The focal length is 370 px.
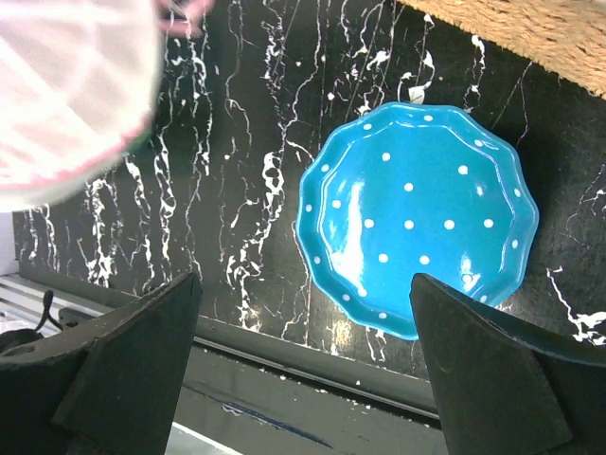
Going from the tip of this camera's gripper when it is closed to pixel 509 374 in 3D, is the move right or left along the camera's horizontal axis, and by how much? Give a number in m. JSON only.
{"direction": "right", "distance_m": 0.044}

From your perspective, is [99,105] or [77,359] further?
[99,105]

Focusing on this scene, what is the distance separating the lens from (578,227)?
273 millimetres

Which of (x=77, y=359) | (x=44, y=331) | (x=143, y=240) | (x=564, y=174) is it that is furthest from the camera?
(x=44, y=331)

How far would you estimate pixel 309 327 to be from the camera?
0.39 m

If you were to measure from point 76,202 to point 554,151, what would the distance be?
601mm

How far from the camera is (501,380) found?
3.13 inches

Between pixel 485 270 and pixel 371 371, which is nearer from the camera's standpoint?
pixel 485 270

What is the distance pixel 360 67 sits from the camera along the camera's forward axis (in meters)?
0.33

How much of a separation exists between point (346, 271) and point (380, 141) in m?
0.12

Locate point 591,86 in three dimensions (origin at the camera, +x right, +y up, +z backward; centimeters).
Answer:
(19.5, 9.9, -25.1)

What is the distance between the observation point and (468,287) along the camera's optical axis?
0.999 ft

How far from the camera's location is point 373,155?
0.33 metres

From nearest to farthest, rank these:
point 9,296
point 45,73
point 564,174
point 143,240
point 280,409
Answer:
point 45,73 → point 564,174 → point 280,409 → point 143,240 → point 9,296

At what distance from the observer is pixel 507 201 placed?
28.1 cm

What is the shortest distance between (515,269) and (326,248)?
16.1 cm

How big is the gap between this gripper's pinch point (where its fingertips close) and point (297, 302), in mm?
252

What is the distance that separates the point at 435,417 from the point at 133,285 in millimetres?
411

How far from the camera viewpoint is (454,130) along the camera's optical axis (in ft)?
0.95

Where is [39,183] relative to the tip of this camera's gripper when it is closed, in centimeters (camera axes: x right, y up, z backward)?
(-13.2, 4.3, -3.4)

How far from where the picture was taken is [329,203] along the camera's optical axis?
352 mm

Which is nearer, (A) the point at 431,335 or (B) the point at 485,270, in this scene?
(A) the point at 431,335

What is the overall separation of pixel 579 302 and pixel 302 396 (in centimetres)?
27.7

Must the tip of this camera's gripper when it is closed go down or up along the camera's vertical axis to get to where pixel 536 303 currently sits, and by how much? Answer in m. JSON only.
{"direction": "down", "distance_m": 0.038}

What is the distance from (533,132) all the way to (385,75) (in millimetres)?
128

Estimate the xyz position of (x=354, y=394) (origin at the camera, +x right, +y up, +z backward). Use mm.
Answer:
(50, -169, -383)

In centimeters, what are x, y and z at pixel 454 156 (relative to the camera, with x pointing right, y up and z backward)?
(11.8, 6.0, -29.7)
